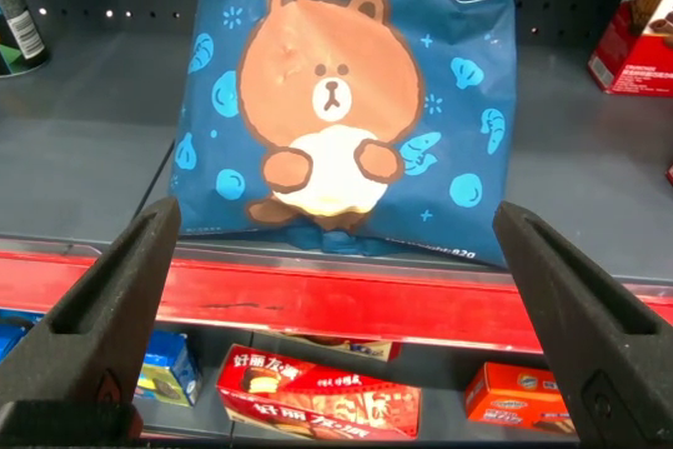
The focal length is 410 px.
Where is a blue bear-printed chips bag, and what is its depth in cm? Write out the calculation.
Location: (347, 113)
Edges: (183, 108), (509, 132)
Apparent size = √((509 − 183)² + (132 − 108)²) = 327 px
Actual size ≈ 16.4 cm
Depth = focal length × actual size ÷ apparent size = 410 × 16.4 ÷ 327 = 20.6 cm
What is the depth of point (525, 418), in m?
0.54
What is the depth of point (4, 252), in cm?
25.1
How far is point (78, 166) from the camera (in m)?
0.29
